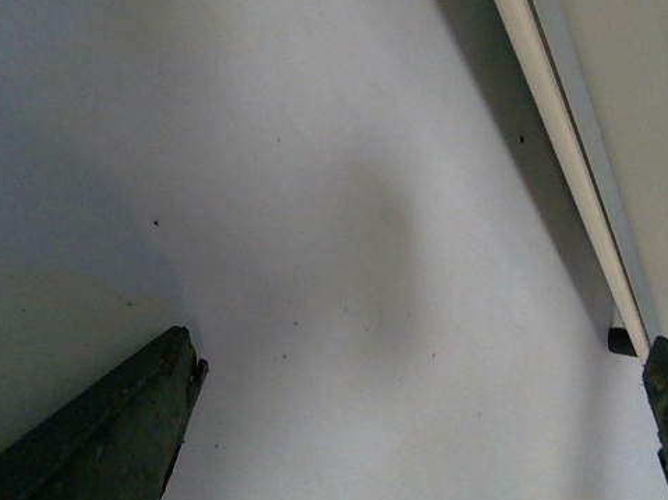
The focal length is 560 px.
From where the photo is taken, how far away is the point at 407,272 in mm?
159

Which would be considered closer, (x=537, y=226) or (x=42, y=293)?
(x=42, y=293)

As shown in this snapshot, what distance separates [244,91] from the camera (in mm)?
111

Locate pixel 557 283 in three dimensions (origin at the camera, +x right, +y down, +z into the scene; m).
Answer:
(0.106, 0.016, 0.259)

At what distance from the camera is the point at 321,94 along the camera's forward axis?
0.13 metres

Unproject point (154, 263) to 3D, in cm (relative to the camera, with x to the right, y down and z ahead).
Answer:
(-3.1, 0.2, 9.8)

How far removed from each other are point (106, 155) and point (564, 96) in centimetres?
13.6

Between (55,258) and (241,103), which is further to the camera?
(241,103)

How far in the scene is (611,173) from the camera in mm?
188

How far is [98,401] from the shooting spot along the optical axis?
0.08 m

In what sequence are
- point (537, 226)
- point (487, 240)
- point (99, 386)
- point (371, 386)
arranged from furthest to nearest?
point (537, 226) > point (487, 240) > point (371, 386) > point (99, 386)

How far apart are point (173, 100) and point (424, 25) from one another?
0.09 metres

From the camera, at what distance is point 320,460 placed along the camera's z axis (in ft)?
0.44

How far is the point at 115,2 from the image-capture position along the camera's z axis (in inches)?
3.57

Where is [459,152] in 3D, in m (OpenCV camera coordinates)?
(0.041, -0.032, 0.179)

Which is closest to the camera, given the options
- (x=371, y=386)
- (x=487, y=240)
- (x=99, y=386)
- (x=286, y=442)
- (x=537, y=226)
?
(x=99, y=386)

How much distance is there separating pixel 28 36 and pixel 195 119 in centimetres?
2.9

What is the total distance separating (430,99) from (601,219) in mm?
92

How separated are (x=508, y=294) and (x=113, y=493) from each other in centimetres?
17.1

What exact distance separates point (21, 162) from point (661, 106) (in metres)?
0.16

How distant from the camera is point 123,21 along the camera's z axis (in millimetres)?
92

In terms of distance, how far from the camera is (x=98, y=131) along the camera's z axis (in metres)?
0.09

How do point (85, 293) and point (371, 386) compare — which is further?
point (371, 386)
